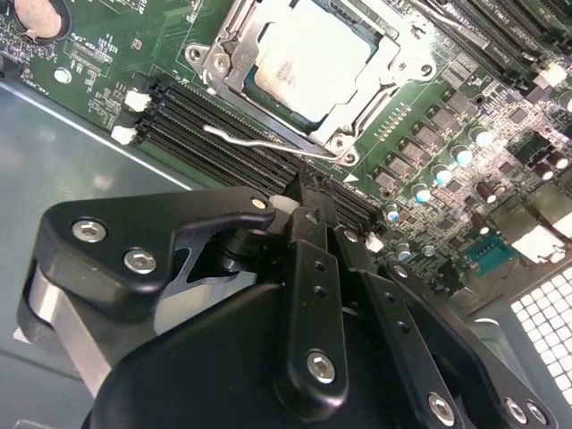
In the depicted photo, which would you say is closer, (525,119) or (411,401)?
(411,401)

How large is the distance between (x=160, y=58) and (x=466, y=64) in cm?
14.4

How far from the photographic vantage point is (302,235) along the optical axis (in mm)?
109

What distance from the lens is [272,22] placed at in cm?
15.2

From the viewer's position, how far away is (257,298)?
8.1cm

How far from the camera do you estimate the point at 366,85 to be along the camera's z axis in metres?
0.17

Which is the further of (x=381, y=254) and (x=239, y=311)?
(x=381, y=254)

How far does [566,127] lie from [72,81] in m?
0.25

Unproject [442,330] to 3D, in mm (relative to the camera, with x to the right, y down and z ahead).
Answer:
(44, 33, 98)

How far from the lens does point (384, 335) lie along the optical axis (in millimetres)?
79

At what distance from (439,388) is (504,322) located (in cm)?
15.8

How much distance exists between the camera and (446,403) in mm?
66

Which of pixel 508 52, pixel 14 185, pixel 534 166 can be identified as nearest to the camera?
pixel 508 52

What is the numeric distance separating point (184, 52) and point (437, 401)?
16.9 centimetres

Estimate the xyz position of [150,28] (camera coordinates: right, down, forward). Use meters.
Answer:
(-0.062, -0.085, 0.162)

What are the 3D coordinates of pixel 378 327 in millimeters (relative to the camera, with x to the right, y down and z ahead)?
(22, 27, 82)

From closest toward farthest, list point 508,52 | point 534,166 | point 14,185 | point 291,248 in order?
point 291,248, point 508,52, point 534,166, point 14,185

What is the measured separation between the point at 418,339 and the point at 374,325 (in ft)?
0.03

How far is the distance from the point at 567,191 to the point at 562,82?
2.21 inches

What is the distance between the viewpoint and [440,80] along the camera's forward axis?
167mm

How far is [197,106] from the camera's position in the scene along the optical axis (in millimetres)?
178

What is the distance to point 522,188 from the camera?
0.20m

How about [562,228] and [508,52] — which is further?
[562,228]
